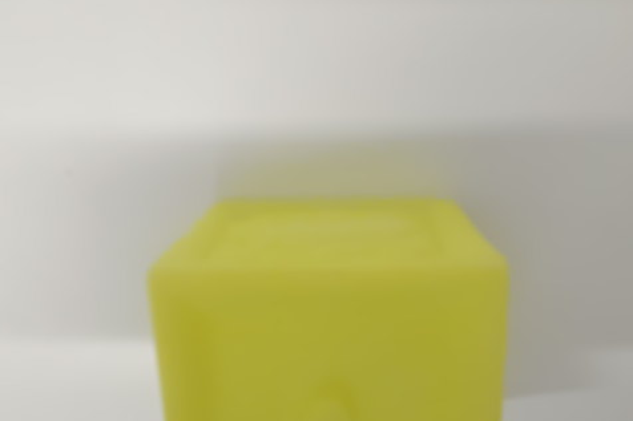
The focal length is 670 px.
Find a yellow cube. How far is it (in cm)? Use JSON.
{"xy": [331, 332], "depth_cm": 10.2}
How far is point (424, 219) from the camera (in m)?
0.130
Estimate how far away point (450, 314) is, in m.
0.102
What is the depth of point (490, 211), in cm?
14.8
